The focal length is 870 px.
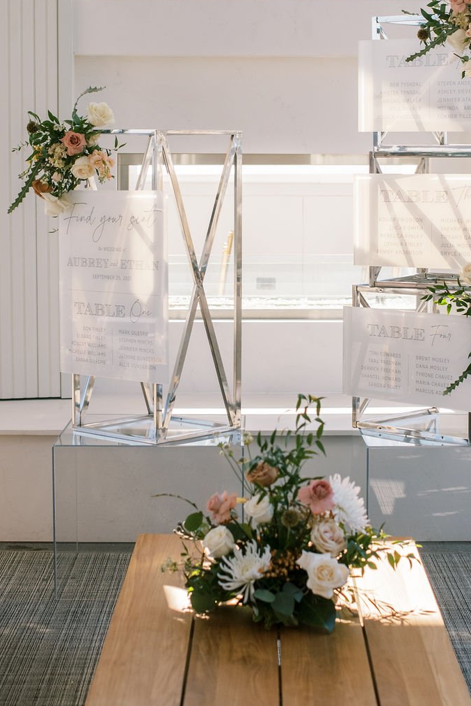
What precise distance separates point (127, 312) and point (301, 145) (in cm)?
170

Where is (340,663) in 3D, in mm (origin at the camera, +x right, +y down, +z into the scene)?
(237, 696, 2013)

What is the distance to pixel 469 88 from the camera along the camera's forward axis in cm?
303

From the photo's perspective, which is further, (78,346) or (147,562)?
(78,346)

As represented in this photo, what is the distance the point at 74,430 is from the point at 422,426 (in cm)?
133

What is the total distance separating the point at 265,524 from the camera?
2142 mm

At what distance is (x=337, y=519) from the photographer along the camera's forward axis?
84.8 inches

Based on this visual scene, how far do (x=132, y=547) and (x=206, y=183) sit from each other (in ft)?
6.14

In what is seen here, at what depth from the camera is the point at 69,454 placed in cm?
330

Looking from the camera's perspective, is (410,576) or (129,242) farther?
(129,242)

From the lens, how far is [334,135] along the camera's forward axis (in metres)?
4.33

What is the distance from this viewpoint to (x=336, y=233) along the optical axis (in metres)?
4.53

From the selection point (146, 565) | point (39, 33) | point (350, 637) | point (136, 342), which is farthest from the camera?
point (39, 33)

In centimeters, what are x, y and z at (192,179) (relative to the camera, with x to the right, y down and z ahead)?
(-22, -88, 440)

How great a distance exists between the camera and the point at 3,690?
2691mm

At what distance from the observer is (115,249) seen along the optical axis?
121 inches

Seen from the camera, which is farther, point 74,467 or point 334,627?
point 74,467

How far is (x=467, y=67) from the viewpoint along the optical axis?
2.96 meters

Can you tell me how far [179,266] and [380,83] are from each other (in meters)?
1.55

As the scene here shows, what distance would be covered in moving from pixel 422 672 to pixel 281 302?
2.73 meters

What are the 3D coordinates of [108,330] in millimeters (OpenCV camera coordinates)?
(-453, -81, 3145)

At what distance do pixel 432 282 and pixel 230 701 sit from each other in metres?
1.81

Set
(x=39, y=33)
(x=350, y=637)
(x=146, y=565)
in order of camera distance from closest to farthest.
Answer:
(x=350, y=637), (x=146, y=565), (x=39, y=33)
